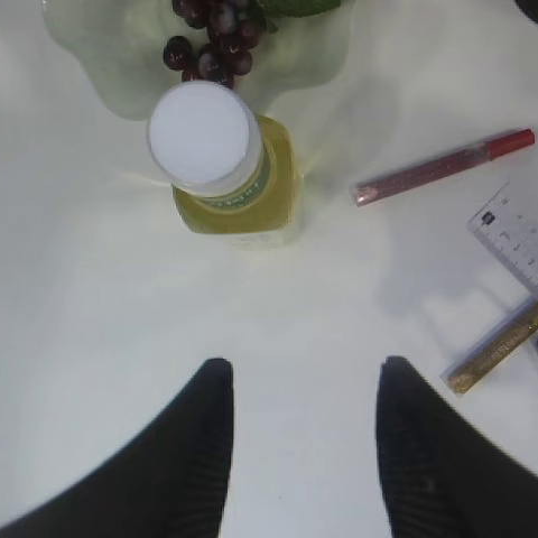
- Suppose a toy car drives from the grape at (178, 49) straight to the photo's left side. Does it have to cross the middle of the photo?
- no
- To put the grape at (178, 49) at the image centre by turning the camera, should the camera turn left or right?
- left
